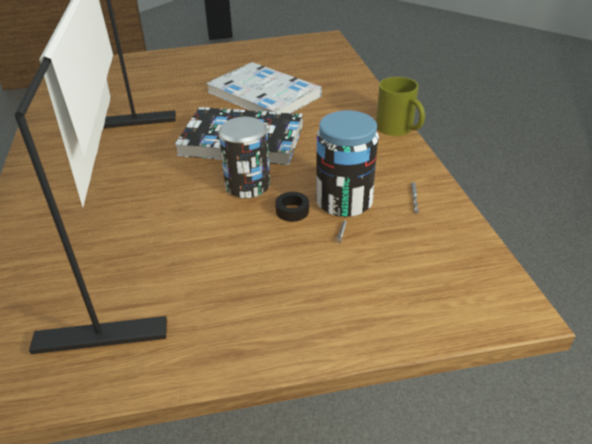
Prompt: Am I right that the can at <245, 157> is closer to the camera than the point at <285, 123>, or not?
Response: Yes.

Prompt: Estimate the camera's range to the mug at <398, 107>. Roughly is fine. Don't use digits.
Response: Thirty-nine inches.

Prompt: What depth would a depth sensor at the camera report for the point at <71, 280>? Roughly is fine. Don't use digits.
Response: Twenty-nine inches.

